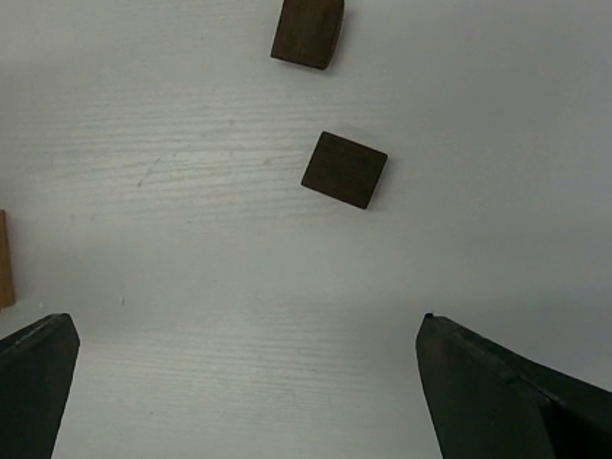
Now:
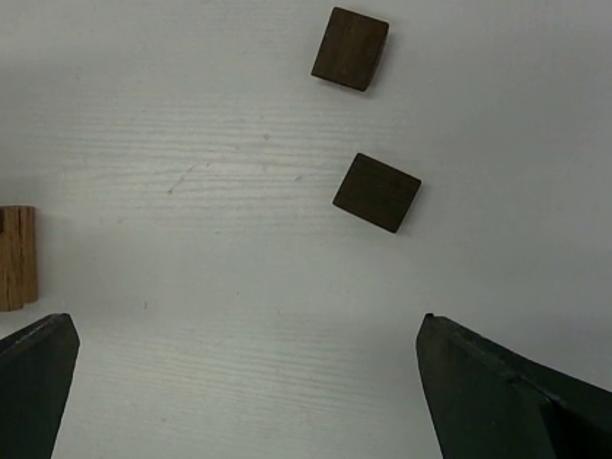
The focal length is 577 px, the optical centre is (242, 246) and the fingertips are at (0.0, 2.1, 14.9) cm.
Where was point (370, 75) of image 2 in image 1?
[330, 53]
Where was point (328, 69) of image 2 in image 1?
[287, 49]
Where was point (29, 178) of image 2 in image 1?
out of view
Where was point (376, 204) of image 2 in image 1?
[345, 181]
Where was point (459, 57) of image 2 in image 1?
[417, 29]
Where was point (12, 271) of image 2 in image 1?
out of view
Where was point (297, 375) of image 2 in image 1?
[280, 358]
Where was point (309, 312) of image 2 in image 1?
[287, 295]
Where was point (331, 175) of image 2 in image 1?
[299, 156]
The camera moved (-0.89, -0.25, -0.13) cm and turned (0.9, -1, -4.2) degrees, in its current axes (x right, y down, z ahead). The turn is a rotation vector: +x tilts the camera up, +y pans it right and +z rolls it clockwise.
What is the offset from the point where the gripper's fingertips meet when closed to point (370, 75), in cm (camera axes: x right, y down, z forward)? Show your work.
In image 1: (330, 53)
Lens distortion: small
With the camera's turn undone = (330, 53) rotated by (-0.9, 1, 4.2) degrees = (353, 70)
Parallax in x = 353 - 370 = -17 px
Pixels from centre = 353 - 242 = 111 px
Depth = (focal length * move right - pixels from centre * move ahead) / parallax = (577 * (-0.89) - 111 * (-0.13)) / (-17) = (-513.53 - (-14.43)) / (-17) = -499.1 / (-17) = 29.4 cm
Right of the camera = (x - centre x) * depth / focal length = (370 - 242) * 29.4 / 577 = 6.5 cm
Down from the camera = (y - centre y) * depth / focal length = (75 - 246) * 29.4 / 577 = -8.7 cm
Offset = (right, down, depth) - fingertips = (6.5, -8.7, 29.4) - (0.0, 2.1, 14.9) = (6.5, -10.8, 14.5) cm
Between the fingers? no
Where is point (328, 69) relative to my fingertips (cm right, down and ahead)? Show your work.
In image 1: (287, 49)
Lens distortion: small
With the camera's turn undone = (287, 49) rotated by (-0.9, 1, 4.2) degrees = (311, 63)
Parallax in x = 311 - 328 = -17 px
Pixels from centre = 311 - 242 = 69 px
Depth = (focal length * move right - pixels from centre * move ahead) / parallax = (577 * (-0.89) - 69 * (-0.13)) / (-17) = (-513.53 - (-8.97)) / (-17) = -504.56 / (-17) = 29.7 cm
Right of the camera = (x - centre x) * depth / focal length = (328 - 242) * 29.7 / 577 = 4.4 cm
Down from the camera = (y - centre y) * depth / focal length = (69 - 246) * 29.7 / 577 = -9.1 cm
Offset = (right, down, depth) - fingertips = (4.4, -9.1, 29.7) - (0.0, 2.1, 14.9) = (4.4, -11.2, 14.8) cm
Between the fingers? no
